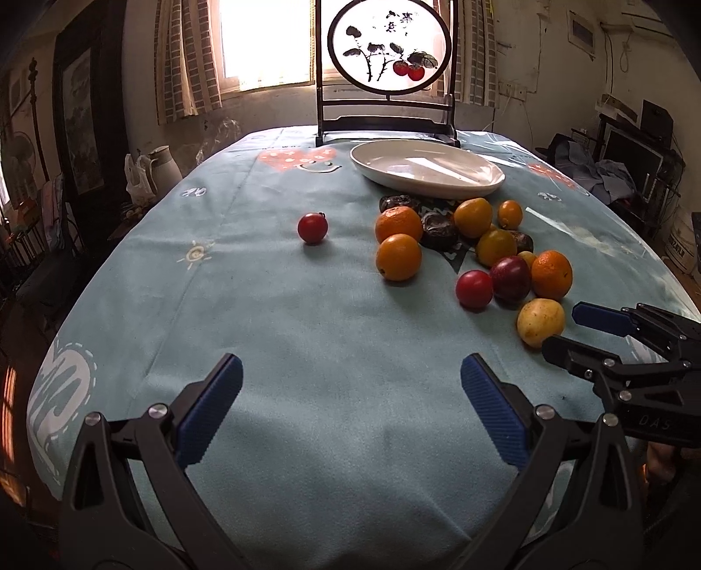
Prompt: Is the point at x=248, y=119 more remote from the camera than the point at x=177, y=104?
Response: Yes.

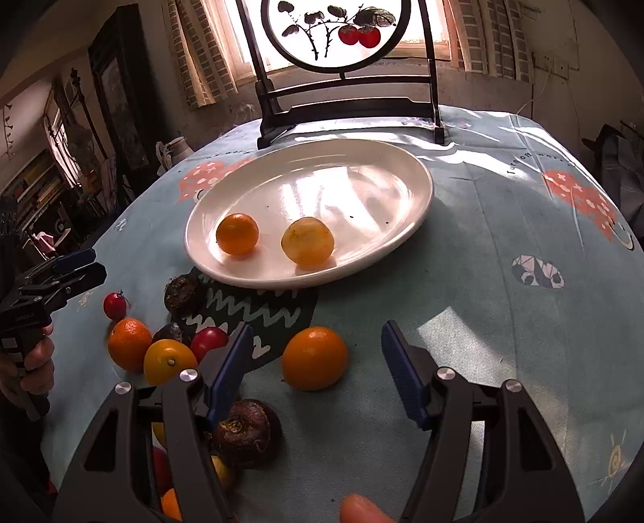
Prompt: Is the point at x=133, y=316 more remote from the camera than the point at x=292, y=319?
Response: Yes.

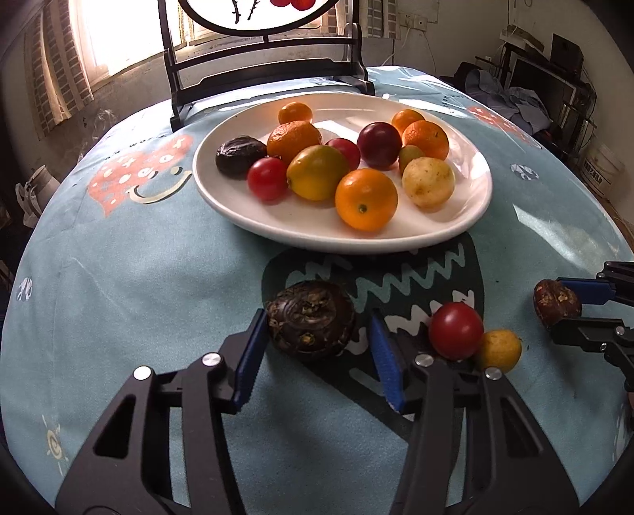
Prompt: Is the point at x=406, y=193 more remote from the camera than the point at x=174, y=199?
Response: No.

